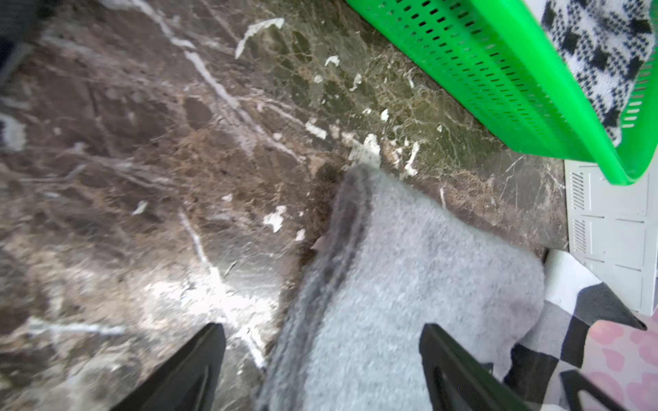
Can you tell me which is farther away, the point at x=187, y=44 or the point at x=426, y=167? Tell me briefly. The point at x=426, y=167, it's more distant.
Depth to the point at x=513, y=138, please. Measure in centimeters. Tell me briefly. 24.6 cm.
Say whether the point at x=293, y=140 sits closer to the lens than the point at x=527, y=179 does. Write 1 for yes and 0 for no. 1
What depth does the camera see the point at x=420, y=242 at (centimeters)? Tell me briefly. It's roughly 17.7 cm from the lens.
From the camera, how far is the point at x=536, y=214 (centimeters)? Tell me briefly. Approximately 34.2 cm.
